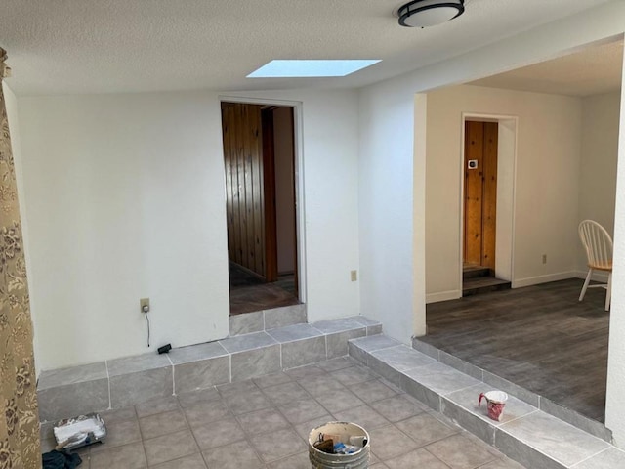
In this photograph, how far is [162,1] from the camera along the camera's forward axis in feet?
5.46

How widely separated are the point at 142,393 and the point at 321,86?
2.74 metres

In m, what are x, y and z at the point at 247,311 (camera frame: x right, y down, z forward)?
(-0.57, 0.67, 4.04)

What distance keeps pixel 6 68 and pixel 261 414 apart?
2.40 metres

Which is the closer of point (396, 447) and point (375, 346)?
point (396, 447)

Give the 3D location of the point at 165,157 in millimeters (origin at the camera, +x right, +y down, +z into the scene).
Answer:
(-1130, -589, 3555)

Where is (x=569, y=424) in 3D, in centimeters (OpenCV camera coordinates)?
(140, 103, 252)

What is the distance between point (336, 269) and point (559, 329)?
1906 mm

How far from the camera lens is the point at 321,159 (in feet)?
13.5

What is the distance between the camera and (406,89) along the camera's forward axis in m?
3.56

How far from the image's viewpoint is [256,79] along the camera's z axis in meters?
3.28

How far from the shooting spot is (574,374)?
114 inches

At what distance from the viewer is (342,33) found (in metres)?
2.25

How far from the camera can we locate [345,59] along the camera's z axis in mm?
2873

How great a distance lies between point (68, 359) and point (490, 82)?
4.40m

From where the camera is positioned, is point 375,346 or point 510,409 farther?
point 375,346

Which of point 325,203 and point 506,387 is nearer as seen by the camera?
point 506,387

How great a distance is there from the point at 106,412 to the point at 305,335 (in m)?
1.57

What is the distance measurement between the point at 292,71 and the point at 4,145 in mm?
1983

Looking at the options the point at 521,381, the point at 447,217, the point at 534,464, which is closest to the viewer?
the point at 534,464

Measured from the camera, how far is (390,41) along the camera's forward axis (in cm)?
249

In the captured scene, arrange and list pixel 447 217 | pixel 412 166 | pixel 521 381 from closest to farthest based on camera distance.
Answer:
1. pixel 521 381
2. pixel 412 166
3. pixel 447 217

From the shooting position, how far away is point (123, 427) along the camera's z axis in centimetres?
294
